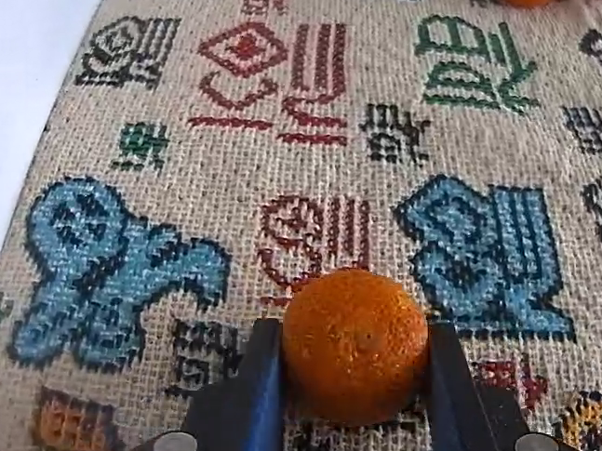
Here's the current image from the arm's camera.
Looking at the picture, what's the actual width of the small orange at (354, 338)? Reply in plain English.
To grasp the small orange at (354, 338), the gripper must open about 28 millimetres.
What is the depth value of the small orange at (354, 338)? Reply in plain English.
In camera coordinates, the small orange at (354, 338) has a depth of 107 millimetres.
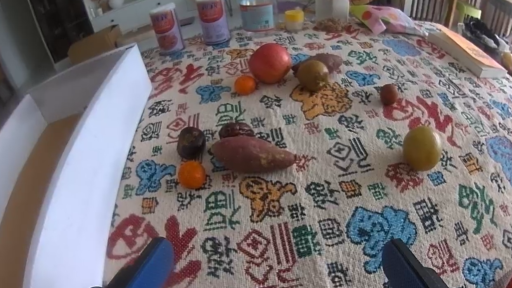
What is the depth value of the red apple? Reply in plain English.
In camera coordinates, the red apple has a depth of 368 millimetres.
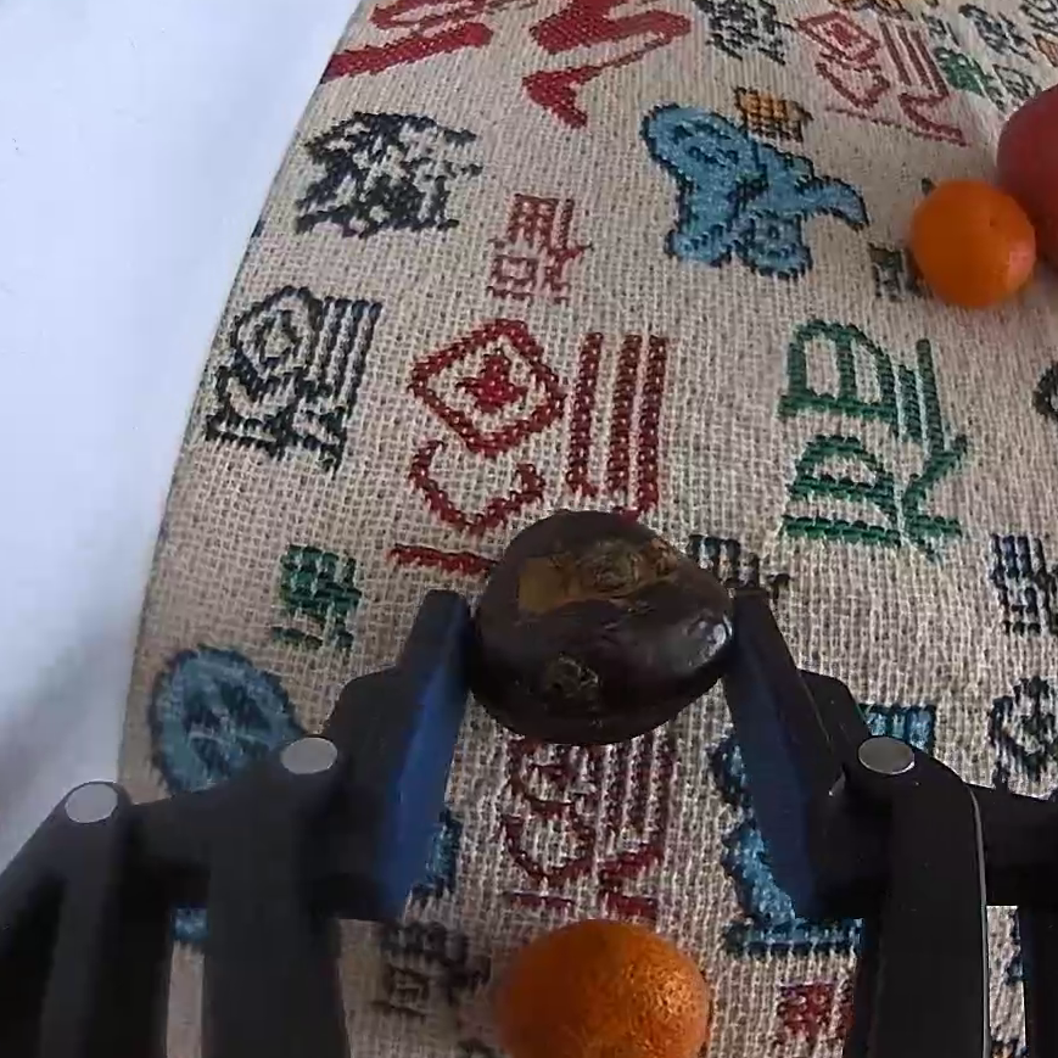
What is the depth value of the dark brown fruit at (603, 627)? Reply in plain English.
In camera coordinates, the dark brown fruit at (603, 627) has a depth of 101 millimetres.
